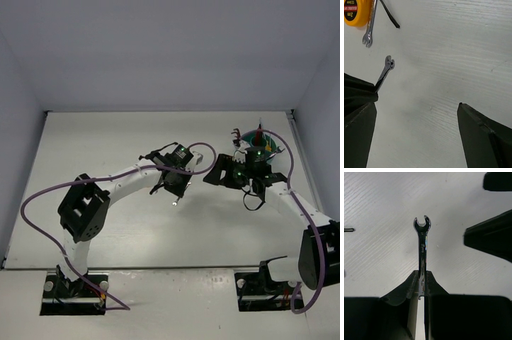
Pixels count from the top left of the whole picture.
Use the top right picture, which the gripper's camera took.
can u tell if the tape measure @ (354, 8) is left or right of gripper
Left.

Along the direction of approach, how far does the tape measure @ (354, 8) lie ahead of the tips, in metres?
0.210 metres.

